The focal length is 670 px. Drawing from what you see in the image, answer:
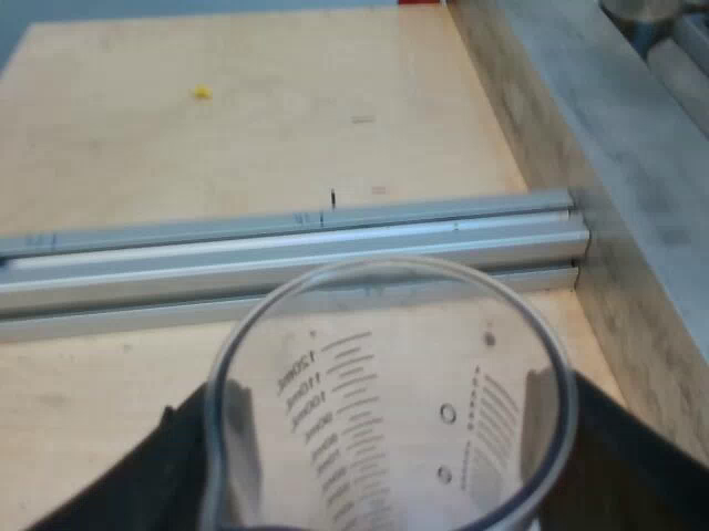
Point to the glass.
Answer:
(388, 387)

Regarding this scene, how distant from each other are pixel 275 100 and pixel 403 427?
10.53 inches

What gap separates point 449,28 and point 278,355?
0.365 m

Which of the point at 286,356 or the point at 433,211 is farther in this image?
the point at 433,211

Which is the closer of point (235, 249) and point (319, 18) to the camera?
point (235, 249)

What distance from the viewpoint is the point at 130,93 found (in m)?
0.376

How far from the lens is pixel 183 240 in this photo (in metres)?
0.248

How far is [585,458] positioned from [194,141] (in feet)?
0.957

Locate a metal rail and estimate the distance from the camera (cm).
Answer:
(288,249), 24.5 cm

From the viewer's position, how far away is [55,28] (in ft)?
1.421

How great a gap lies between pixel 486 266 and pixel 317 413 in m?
0.137

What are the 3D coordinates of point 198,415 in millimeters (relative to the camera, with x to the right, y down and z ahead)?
(-25, 20, 101)

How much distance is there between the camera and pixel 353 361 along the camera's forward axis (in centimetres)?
13.3

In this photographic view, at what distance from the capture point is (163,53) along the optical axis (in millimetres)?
410

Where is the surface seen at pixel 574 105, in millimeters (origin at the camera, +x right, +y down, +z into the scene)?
(84, -71, 271)

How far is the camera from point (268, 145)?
34.0 cm

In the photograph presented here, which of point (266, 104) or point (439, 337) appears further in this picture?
point (266, 104)

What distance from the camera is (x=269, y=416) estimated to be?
0.402 ft

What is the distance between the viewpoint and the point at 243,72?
15.45 inches
